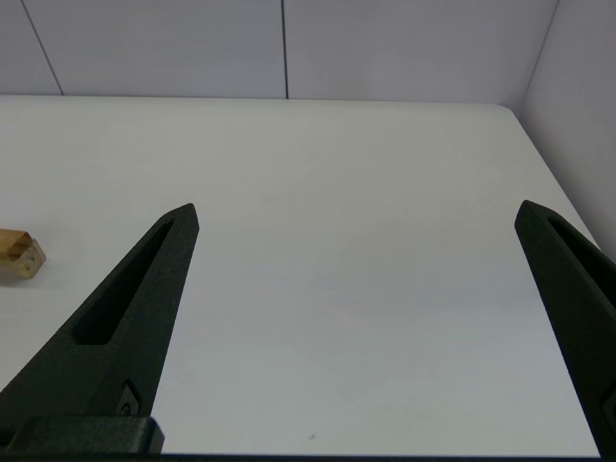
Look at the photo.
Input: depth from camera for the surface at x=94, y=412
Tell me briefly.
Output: Along the camera's viewing axis, the surface at x=94, y=412 is 0.068 m out.
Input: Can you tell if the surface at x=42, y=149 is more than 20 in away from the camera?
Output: yes
